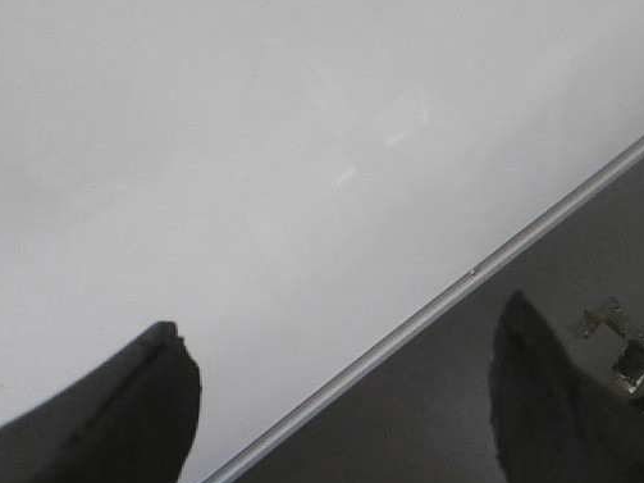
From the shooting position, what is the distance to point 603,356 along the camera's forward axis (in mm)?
1087

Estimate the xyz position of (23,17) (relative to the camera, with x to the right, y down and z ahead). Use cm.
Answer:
(-12.4, -9.3, 26.5)

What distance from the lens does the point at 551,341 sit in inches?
3.99

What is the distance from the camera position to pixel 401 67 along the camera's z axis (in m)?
0.350

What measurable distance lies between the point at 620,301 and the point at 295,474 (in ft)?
2.128

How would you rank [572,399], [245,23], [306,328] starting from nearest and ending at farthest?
[572,399] → [245,23] → [306,328]

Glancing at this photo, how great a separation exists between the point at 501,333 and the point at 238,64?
23.6cm

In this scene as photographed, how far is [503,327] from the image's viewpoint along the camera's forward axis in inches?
4.39

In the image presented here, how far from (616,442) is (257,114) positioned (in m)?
0.275

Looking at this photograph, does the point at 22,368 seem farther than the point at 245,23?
Yes

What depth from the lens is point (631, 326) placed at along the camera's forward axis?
109.5 cm

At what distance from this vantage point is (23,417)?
0.085m

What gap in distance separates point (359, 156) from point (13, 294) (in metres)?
0.196

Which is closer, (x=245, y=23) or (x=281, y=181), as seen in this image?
(x=245, y=23)

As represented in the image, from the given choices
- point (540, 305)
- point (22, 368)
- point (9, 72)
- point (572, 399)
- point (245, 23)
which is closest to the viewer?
point (572, 399)

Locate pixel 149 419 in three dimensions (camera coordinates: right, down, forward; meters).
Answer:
(-0.027, 0.027, 0.099)

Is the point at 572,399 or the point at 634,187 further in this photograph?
the point at 634,187

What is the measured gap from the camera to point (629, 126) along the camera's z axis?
0.448 meters

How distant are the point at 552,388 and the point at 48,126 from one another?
262 mm

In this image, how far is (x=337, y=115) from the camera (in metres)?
0.348

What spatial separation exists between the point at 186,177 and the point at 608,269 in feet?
3.270

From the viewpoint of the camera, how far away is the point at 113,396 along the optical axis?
0.090 metres

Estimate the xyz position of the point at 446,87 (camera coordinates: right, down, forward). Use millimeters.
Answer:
(74, -91, 368)
